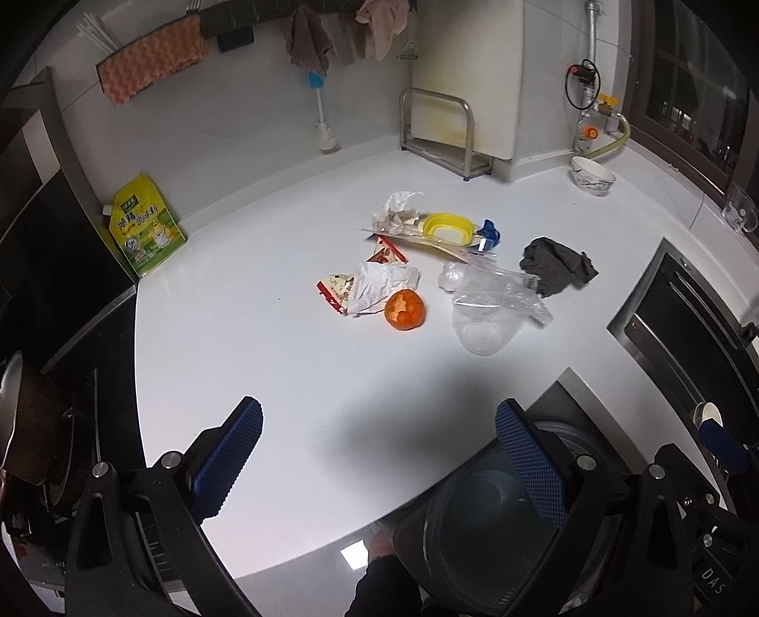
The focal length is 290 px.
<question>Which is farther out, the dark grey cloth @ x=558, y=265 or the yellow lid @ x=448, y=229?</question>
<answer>The yellow lid</answer>
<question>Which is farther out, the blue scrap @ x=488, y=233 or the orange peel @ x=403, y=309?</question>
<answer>The blue scrap</answer>
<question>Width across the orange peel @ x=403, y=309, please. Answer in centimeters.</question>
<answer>4.4 cm</answer>
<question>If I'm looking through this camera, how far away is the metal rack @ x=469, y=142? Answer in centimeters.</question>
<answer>44.6 cm</answer>
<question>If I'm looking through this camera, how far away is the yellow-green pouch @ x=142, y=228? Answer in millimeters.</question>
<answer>393 mm</answer>
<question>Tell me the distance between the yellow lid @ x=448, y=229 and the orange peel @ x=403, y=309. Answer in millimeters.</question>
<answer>189 mm</answer>
